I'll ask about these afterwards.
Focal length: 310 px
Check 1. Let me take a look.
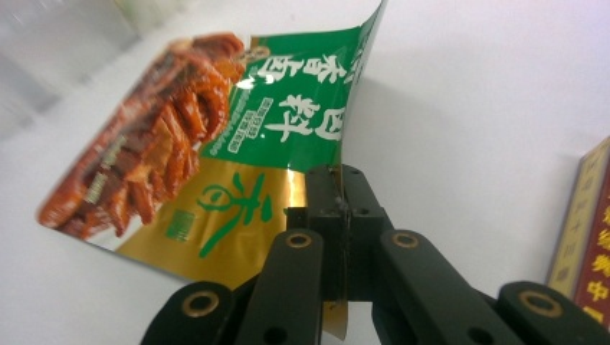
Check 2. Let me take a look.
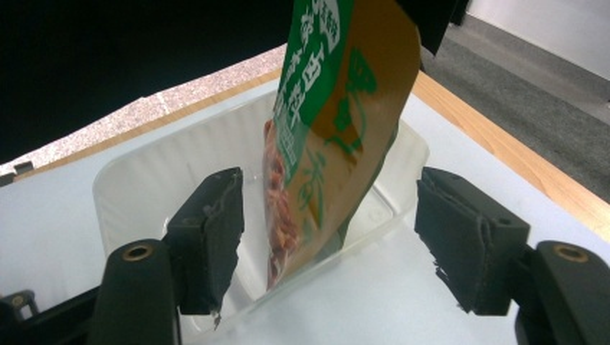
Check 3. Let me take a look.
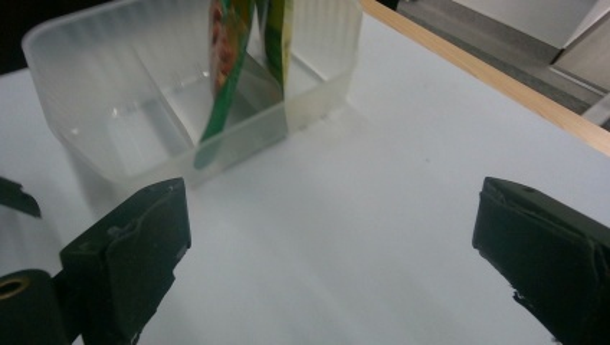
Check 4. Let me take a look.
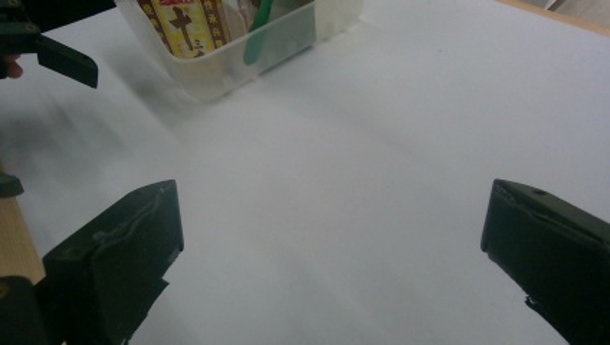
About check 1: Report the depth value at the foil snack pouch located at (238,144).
17.4cm
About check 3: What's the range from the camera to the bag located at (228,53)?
21.0cm
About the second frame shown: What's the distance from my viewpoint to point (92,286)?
28.0cm
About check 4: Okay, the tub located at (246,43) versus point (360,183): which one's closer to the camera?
Point (360,183)
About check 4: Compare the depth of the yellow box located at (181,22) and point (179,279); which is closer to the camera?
Point (179,279)
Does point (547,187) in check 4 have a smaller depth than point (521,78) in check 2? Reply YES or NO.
YES
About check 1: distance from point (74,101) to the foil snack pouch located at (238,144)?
14.1cm
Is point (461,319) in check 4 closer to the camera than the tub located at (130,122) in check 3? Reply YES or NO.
YES
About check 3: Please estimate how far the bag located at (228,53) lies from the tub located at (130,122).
15.4cm
